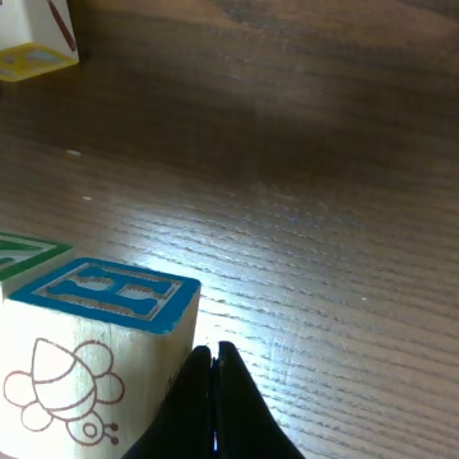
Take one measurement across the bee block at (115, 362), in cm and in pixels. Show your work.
Real size ~ 3.3 cm
Edge pixels: (8, 355), (177, 367)
Size in the image = sqrt((177 - 8)**2 + (367 - 355)**2) = 169 px
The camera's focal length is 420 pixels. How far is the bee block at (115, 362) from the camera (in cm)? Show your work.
Distance = focal length * real size / size in the image = 420 * 3.3 / 169 = 8.2 cm
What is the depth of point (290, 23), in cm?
13.2
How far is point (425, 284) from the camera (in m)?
0.136
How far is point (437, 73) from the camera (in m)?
0.125
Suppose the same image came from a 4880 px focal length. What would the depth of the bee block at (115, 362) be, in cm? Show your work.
Distance = focal length * real size / size in the image = 4880 * 3.3 / 169 = 95.3 cm
